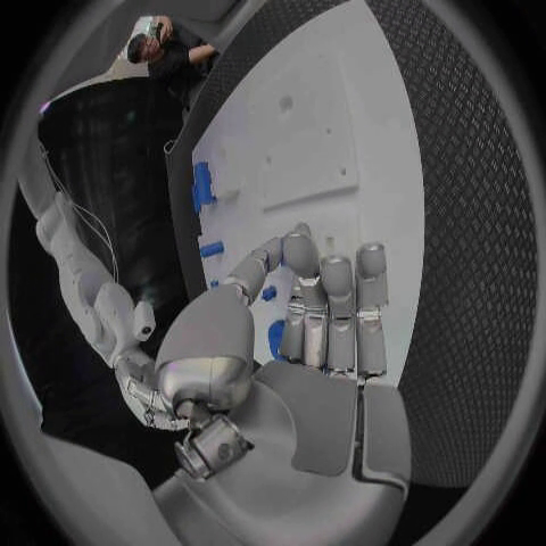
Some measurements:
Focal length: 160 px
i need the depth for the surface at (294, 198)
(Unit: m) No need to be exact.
0.14
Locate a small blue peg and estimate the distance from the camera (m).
(270, 292), 0.20 m
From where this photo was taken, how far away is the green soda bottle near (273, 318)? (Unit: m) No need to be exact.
Can't see any green soda bottle.
